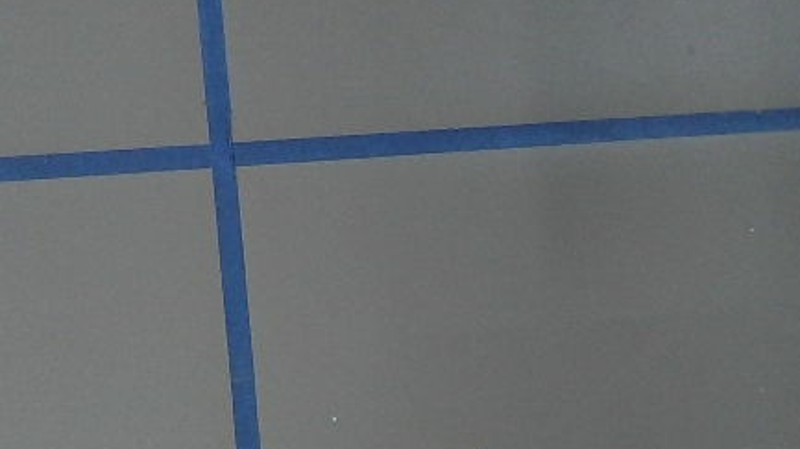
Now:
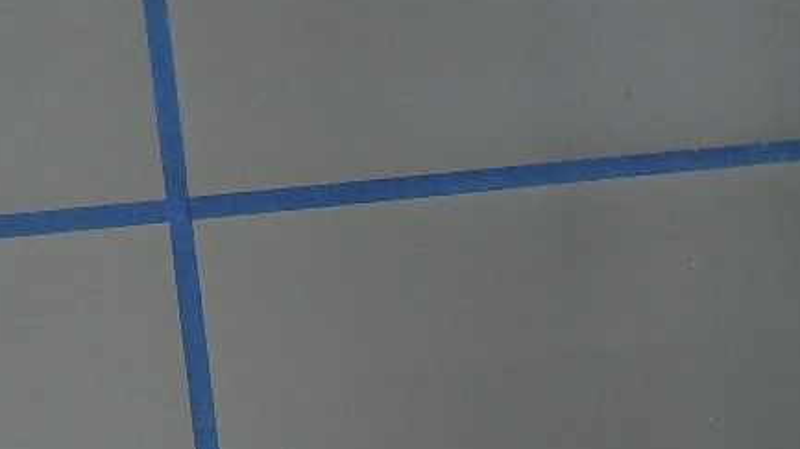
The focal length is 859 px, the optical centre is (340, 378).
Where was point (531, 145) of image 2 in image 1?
[589, 99]
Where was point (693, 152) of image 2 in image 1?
[756, 113]
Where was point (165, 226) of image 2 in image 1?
[207, 171]
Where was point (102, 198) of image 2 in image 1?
[142, 141]
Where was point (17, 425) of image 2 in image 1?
[49, 375]
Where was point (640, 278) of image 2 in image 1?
[696, 242]
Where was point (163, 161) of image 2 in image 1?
[207, 104]
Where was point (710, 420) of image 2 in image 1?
[763, 392]
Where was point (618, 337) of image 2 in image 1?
[671, 303]
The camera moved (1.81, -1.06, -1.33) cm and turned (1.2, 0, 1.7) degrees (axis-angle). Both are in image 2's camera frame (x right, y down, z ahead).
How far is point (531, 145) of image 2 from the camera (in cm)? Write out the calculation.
Same point in image 1: (589, 99)
Lens distortion: small
Without the rotation = (589, 99) rotated by (-1.2, 0, -1.7) degrees = (579, 112)
Shift in x = 579 - 531 = 48 px
Pixels from centre = 579 - 340 = 239 px
Depth = (focal length * move right - pixels from centre * move ahead) / shift = (859 * 1.81 - 239 * (-1.33)) / 48 = (1554.79 - (-317.87)) / 48 = 1872.66 / 48 = 39.0 cm
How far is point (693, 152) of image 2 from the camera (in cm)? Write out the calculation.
Same point in image 1: (756, 113)
Lens distortion: small
Without the rotation = (756, 113) rotated by (-1.2, 0, -1.7) degrees = (746, 120)
Shift in x = 746 - 693 = 53 px
Pixels from centre = 746 - 340 = 406 px
Depth = (focal length * move right - pixels from centre * move ahead) / shift = (859 * 1.81 - 406 * (-1.33)) / 53 = (1554.79 - (-539.98)) / 53 = 2094.77 / 53 = 39.5 cm
